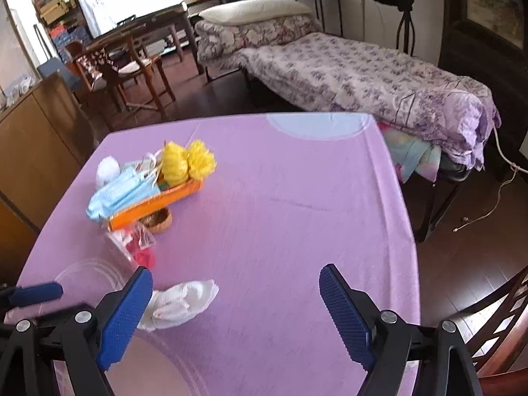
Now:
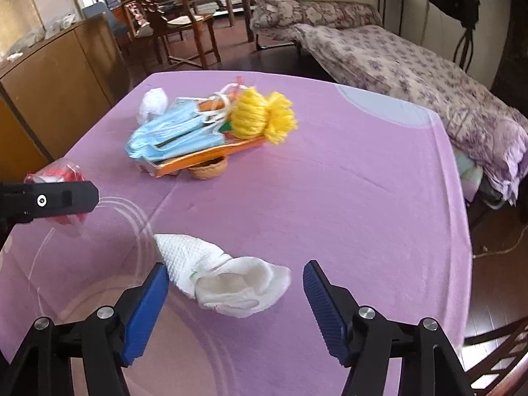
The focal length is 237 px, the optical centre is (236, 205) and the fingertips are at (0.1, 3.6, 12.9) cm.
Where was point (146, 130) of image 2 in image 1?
[100, 194]
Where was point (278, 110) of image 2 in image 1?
[196, 152]
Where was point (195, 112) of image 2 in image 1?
[133, 173]
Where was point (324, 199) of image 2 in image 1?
[257, 233]
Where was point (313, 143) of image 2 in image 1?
[245, 182]
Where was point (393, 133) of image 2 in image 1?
[321, 151]
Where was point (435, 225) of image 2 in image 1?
[370, 229]
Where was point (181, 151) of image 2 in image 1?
[127, 205]
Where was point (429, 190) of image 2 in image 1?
[361, 198]
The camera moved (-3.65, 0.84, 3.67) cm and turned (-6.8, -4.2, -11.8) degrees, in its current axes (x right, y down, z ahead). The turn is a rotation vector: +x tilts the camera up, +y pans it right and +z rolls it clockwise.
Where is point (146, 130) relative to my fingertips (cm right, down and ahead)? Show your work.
Match in image 1: (100, 194)
Lens distortion: too large to triangulate
Depth by eye ≈ 15.5 cm
Right of the camera ≈ -6.5 cm
Down from the camera ≈ -5.4 cm
From the fingertips = (right, down, depth) − fingertips = (-6.5, -5.4, 15.5) − (0.1, 3.6, 12.9) = (-6.6, -9.0, 2.6) cm
Between the fingers? no
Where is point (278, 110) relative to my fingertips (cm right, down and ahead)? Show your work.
Match in image 1: (196, 152)
Lens distortion: too large to triangulate
Depth by eye ≈ 16.4 cm
Right of the camera ≈ 3.1 cm
Down from the camera ≈ -7.0 cm
From the fingertips = (right, down, depth) − fingertips = (3.1, -7.0, 16.4) − (0.1, 3.6, 12.9) = (3.0, -10.6, 3.5) cm
Between the fingers? no
